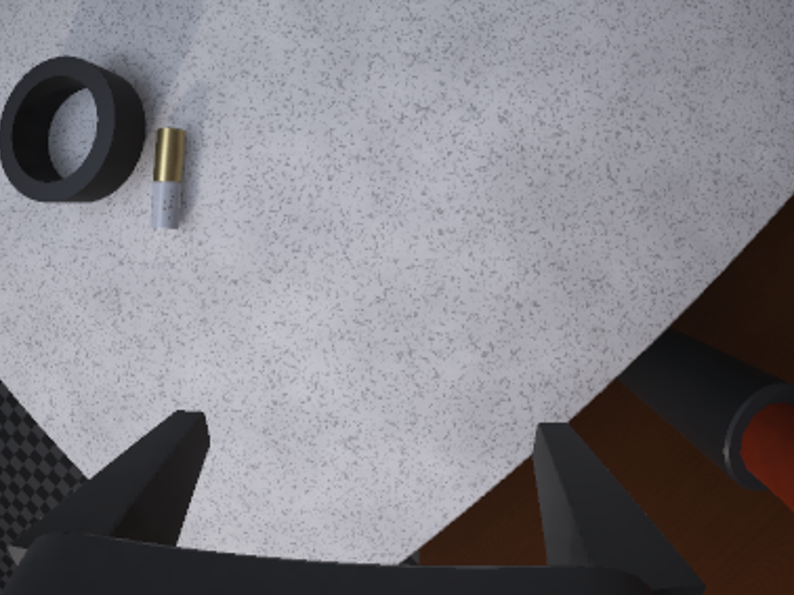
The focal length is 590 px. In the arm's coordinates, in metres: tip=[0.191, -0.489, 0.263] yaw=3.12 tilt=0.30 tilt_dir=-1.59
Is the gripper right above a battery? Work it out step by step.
Battery: at (166, 179)
Going straight down, the gripper lands at: (405, 289)
Offset right in the picture ≈ -0.164 m
Offset up in the picture ≈ 0.076 m
Picture right, in the arm's axes = (cos(yaw), sin(yaw)) = (cos(3.12), sin(3.12)) = (-1.000, 0.022)
Picture up, in the arm's axes = (-sin(yaw), cos(yaw)) = (-0.022, -1.000)
Move = offset right × picture right + offset up × picture up = -0.164 × (-1.000, 0.022) + 0.076 × (-0.022, -1.000) = (0.162, -0.080) m
New position = tip + move = (0.191, -0.489) + (0.162, -0.080) = (0.353, -0.569) m
Length of the move = √(0.162² + (-0.080)²) = 0.181 m
Lined up (within 0.02 m)? 0.181 ≥ 0.02, so no
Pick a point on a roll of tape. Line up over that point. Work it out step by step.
Roll of tape: at (36, 122)
Going straight down, the gripper lands at: (405, 289)
Offset right in the picture ≈ -0.279 m
Offset up in the picture ≈ 0.129 m
Picture right, in the arm's axes = (cos(yaw), sin(yaw)) = (cos(3.12), sin(3.12)) = (-1.000, 0.022)
Picture up, in the arm's axes = (-sin(yaw), cos(yaw)) = (-0.022, -1.000)
Move = offset right × picture right + offset up × picture up = -0.279 × (-1.000, 0.022) + 0.129 × (-0.022, -1.000) = (0.276, -0.135) m
New position = tip + move = (0.191, -0.489) + (0.276, -0.135) = (0.467, -0.624) m
Length of the move = √(0.276² + (-0.135)²) = 0.307 m
Lined up before the move (within 0.02 m)? 0.307 ≥ 0.02, so no
